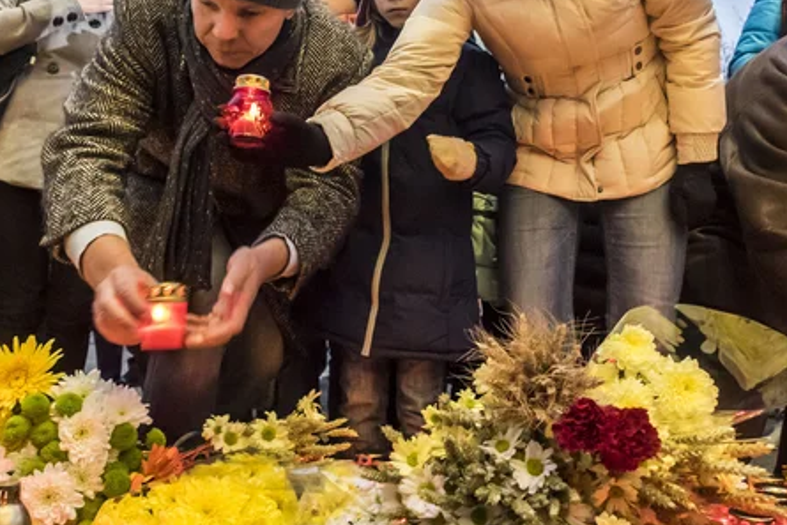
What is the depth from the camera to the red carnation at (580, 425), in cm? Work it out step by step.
Edge pixels: (581, 397), (581, 452)
Actual span across the view ≈ 7.4 cm
Span in the image = 452 − 397 = 55 px
Focal length ≈ 900 px
Distance from the camera = focal length × actual span / span in the image = 900 × 7.4 / 55 = 121.1 cm
